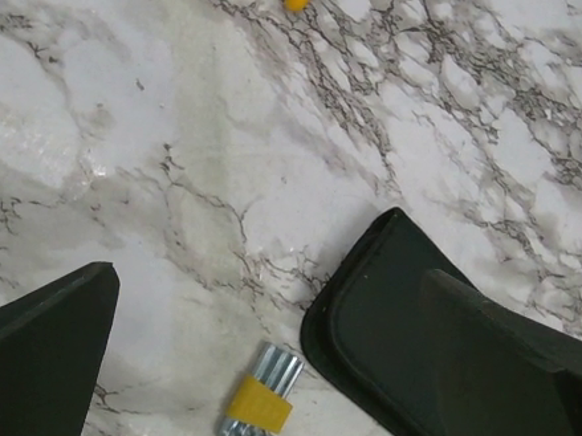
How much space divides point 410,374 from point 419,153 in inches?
5.30

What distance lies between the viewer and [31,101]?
9.34 inches

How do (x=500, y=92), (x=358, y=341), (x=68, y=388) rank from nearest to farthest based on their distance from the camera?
(x=68, y=388)
(x=358, y=341)
(x=500, y=92)

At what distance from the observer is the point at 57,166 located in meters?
0.241

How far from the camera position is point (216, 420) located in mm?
270

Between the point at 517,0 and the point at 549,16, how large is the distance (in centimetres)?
3.3

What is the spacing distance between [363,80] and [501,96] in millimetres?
112

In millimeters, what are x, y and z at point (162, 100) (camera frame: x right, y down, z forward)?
(-65, -60, 262)

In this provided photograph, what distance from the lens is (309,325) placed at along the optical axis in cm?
28.8

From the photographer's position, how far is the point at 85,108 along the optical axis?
0.247m

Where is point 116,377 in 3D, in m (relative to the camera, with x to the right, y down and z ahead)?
(-0.085, 0.077, 0.250)

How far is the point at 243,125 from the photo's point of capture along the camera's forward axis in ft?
0.919

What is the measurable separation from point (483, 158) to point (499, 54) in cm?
7.4

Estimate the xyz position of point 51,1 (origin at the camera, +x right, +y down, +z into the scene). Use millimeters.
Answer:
(-113, -102, 242)

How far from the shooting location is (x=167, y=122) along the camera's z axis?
0.864 ft

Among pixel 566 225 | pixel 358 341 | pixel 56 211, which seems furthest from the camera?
pixel 566 225

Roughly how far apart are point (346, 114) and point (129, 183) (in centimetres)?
13.2

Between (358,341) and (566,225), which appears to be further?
(566,225)

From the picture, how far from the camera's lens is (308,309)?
0.959 ft

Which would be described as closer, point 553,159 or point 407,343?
point 407,343

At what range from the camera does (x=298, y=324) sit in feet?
0.955

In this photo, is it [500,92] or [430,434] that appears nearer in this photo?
[430,434]

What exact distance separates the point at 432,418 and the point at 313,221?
0.132 m
